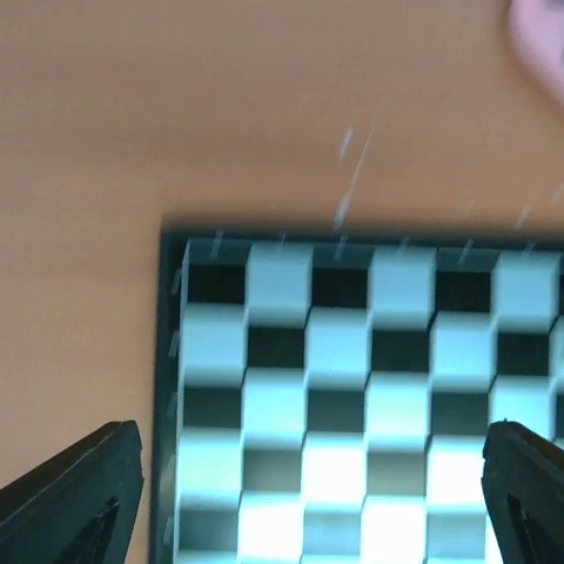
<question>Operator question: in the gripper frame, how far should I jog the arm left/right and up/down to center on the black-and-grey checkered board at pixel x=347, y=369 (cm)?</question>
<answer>It's 1.7 cm right and 6.7 cm down in the gripper's frame.</answer>
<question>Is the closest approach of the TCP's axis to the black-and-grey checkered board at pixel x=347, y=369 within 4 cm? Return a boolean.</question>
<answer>false</answer>
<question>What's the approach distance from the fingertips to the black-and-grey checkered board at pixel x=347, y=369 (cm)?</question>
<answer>12.4 cm in the pointing direction.</answer>
